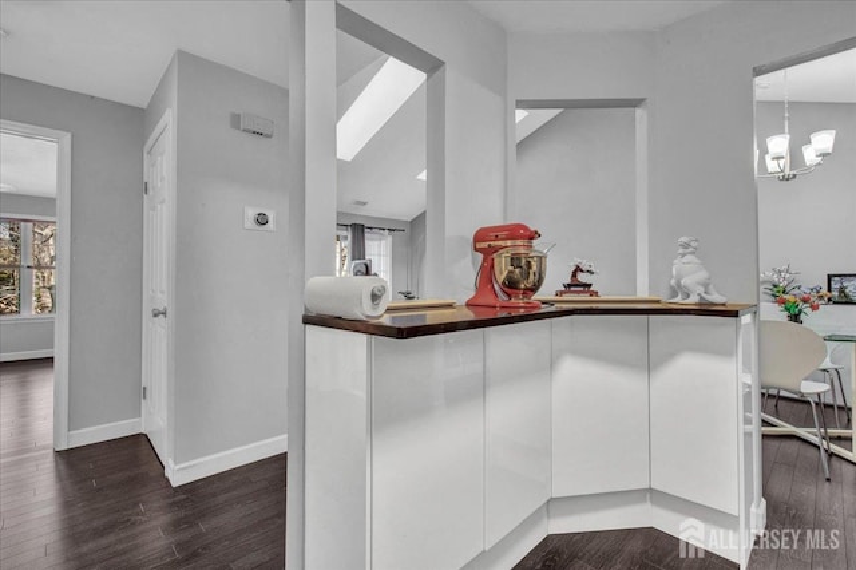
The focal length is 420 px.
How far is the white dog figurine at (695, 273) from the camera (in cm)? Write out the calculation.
Endpoints: (692, 237), (692, 303)
Physical size ≈ 27.7 cm
Apparent size = 303 - 237 = 66 px
Depth = focal length × physical size / apparent size = 420 × 27.7 / 66 = 176.3 cm
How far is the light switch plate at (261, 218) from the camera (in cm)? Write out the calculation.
Endpoints: (243, 218), (275, 218)
Physical size ≈ 20.0 cm
Apparent size = 275 - 243 = 32 px
Depth = focal length × physical size / apparent size = 420 × 20.0 / 32 = 262.5 cm
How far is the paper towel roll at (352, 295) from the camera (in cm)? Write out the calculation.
Endpoints: (304, 297), (390, 297)
Physical size ≈ 23.8 cm
Apparent size = 390 - 304 = 86 px
Depth = focal length × physical size / apparent size = 420 × 23.8 / 86 = 116.2 cm
